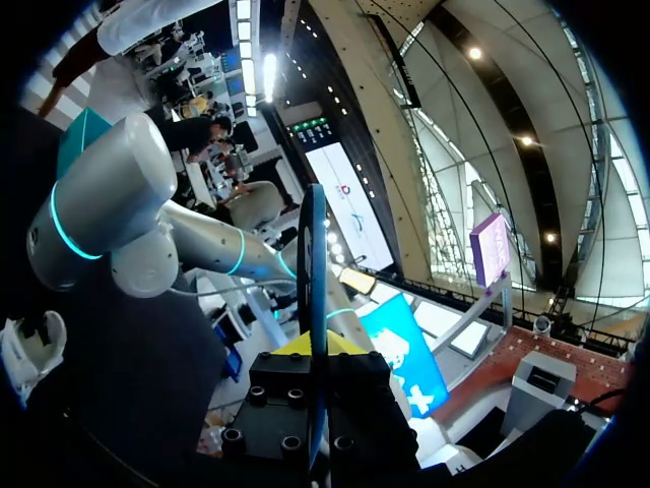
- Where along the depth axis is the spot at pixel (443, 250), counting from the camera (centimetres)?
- It's roughly 572.6 centimetres from the lens.
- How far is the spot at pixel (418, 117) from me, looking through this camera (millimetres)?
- Around 5121 millimetres.
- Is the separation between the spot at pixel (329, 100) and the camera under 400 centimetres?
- no
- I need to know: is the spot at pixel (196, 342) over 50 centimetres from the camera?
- yes
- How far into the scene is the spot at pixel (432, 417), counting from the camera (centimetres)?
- Its depth is about 144.8 centimetres.
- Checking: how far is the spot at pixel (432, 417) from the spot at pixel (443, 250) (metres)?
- That's roughly 5.220 metres.
